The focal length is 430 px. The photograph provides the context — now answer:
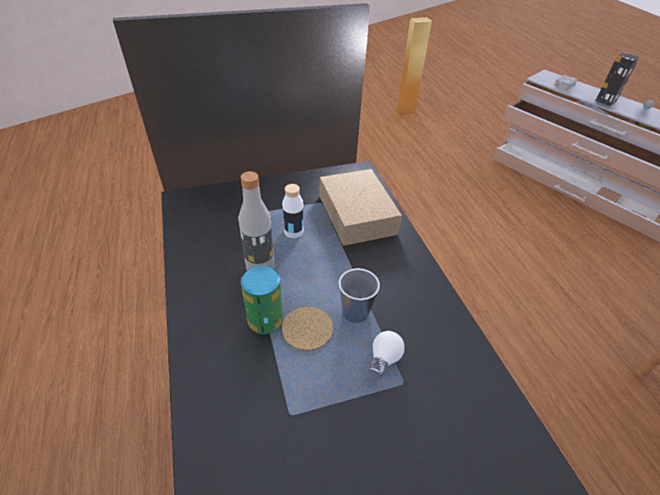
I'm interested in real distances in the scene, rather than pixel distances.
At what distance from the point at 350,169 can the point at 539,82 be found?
1.47m

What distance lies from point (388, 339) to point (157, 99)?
80.9 centimetres

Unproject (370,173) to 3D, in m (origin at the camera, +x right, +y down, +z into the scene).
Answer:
(0.101, -0.183, 1.061)

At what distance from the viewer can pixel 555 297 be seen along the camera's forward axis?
5.533ft

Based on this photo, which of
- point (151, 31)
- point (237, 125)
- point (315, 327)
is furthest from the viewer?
point (237, 125)

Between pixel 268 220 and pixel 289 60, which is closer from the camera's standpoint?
pixel 268 220

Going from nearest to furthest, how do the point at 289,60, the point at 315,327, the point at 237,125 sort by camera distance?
the point at 315,327, the point at 289,60, the point at 237,125

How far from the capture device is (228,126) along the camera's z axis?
1.16 metres

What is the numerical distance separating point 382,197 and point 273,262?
0.30 metres

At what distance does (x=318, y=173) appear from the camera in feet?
3.80

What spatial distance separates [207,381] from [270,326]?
0.455 ft

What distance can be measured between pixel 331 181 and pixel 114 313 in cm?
103.8

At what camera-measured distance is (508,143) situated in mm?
2379

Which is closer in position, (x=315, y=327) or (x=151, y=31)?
(x=315, y=327)

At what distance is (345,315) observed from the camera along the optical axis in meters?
0.81

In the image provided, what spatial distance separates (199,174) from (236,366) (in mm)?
677

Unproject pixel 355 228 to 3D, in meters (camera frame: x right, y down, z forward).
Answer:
(0.055, -0.042, 0.934)

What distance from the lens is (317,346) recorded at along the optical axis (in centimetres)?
76.8

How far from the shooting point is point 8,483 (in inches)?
45.68

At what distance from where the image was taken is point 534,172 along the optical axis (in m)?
2.22

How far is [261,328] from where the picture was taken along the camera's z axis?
2.527ft

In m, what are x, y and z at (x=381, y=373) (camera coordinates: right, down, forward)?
(0.085, 0.207, 0.704)
